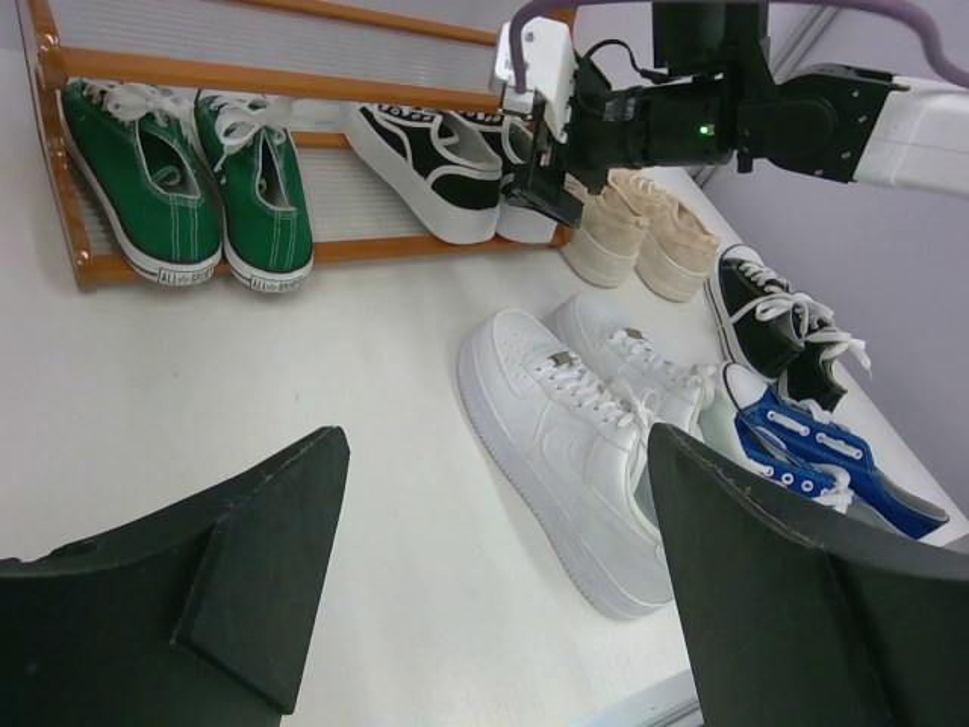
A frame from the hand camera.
- Measured from the gripper fingertips, where does the shoe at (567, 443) sit? Use mm and the camera axes x right, y down, z forward, and give x, y, z.
= [54, 39, 289]
- Using the camera's axis convention (x right, y down, z forward), give the vector in mm that goes from the gripper's fingertips to the white sneaker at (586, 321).
= [89, -60, 418]
